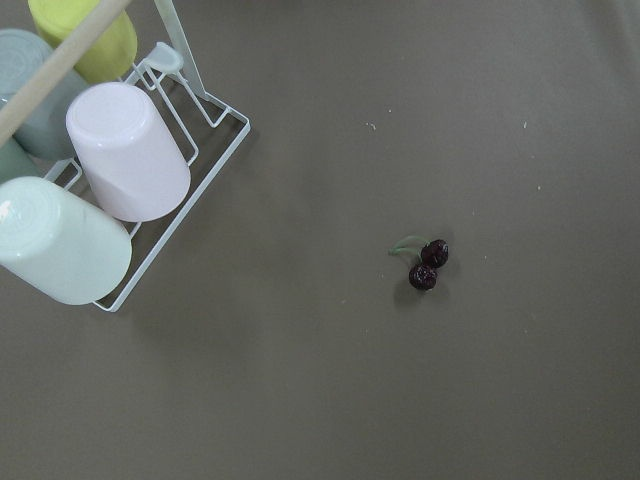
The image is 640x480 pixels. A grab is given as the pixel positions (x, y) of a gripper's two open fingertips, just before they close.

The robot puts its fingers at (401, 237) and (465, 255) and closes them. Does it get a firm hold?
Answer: Yes

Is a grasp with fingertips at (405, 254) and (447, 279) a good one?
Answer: Yes

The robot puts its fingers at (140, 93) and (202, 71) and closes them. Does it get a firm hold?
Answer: Yes

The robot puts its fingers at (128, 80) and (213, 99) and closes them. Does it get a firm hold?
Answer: Yes

